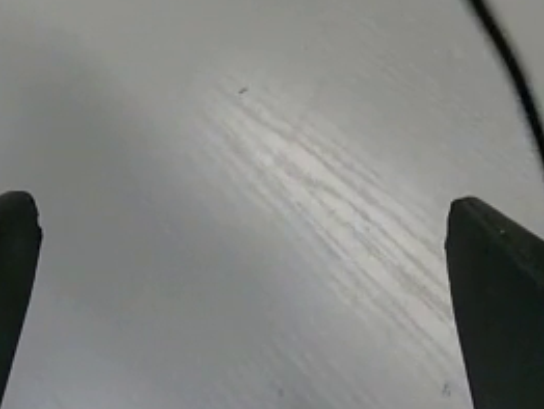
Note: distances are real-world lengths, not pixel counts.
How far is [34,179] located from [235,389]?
0.117 metres

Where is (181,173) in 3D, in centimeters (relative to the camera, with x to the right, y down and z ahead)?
(-3.3, -1.2, 29.7)

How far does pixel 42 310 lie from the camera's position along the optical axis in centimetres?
29.9

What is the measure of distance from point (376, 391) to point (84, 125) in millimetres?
150

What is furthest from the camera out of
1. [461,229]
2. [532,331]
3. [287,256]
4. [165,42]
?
[165,42]

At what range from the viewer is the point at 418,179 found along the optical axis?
0.267 meters

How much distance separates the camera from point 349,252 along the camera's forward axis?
0.268m

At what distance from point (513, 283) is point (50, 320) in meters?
0.220

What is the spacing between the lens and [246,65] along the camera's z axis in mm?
301

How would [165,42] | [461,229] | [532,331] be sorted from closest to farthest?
1. [532,331]
2. [461,229]
3. [165,42]

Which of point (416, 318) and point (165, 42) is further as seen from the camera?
point (165, 42)

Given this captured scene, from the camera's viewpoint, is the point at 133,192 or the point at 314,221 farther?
the point at 133,192

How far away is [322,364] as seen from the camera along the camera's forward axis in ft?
0.856

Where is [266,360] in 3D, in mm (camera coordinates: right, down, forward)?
(-2, 49, 267)

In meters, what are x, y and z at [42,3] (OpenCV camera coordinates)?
(-0.099, -0.087, 0.343)

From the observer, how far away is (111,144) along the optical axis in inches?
12.23

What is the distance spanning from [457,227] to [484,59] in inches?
5.68

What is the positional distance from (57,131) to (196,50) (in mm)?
64

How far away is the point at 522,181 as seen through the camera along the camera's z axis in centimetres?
25.6

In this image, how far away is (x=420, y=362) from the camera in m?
0.251

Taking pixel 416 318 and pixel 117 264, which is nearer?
pixel 416 318

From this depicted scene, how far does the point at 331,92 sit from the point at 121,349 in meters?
0.114

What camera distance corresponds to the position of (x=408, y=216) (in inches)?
10.42
